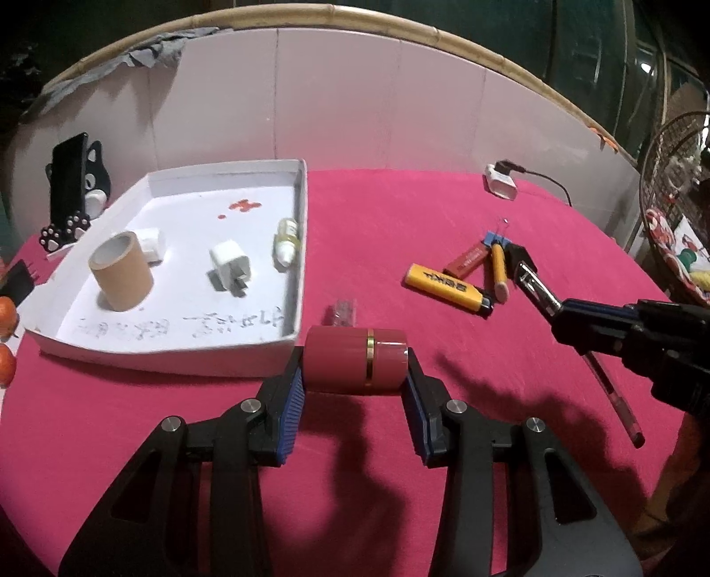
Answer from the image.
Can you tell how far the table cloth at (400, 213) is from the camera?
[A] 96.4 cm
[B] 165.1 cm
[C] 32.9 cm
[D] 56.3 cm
[C] 32.9 cm
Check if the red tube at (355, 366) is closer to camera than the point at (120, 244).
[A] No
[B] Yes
[B] Yes
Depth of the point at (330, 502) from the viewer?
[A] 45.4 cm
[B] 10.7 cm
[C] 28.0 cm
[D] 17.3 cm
[B] 10.7 cm
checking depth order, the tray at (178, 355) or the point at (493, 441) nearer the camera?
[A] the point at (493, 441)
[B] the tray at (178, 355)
[A] the point at (493, 441)
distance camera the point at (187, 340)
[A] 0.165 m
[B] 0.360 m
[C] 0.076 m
[A] 0.165 m
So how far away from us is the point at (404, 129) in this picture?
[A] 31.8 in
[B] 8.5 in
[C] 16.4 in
[C] 16.4 in
